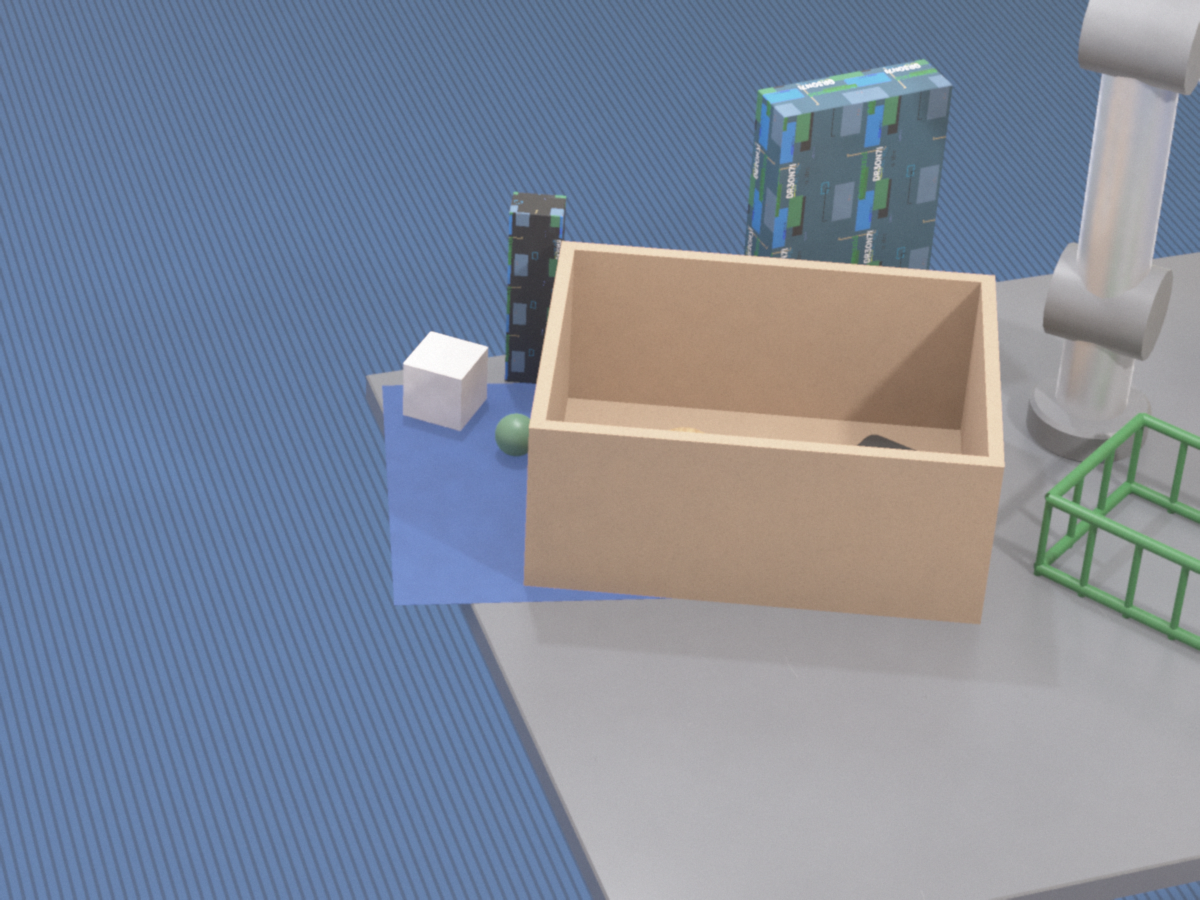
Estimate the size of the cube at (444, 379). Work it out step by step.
Physical span ≈ 8.1 cm
Edges: (433, 422), (456, 339)
Span in pixels = √((456 − 433)² + (422 − 339)²) = 86 px
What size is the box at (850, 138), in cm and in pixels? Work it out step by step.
Physical span ≈ 18.5 cm
Edges: (840, 262), (856, 72)
Span in pixels = √((856 − 840)² + (262 − 72)²) = 191 px
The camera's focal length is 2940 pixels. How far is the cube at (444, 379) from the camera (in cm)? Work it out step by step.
Distance from the camera = focal length × physical span / span in pixels = 2940 × 8.1 / 86 = 276.9 cm
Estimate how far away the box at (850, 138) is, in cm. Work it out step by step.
Distance from the camera = focal length × physical span / span in pixels = 2940 × 18.5 / 191 = 284.8 cm
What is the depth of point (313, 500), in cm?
397.3
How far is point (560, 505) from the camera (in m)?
2.52
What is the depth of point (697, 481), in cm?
249.7
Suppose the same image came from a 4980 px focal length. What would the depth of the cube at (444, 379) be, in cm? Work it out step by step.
Distance from the camera = focal length × physical span / span in pixels = 4980 × 8.1 / 86 = 469.0 cm
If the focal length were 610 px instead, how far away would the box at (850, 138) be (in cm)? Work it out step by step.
Distance from the camera = focal length × physical span / span in pixels = 610 × 18.5 / 191 = 59.1 cm
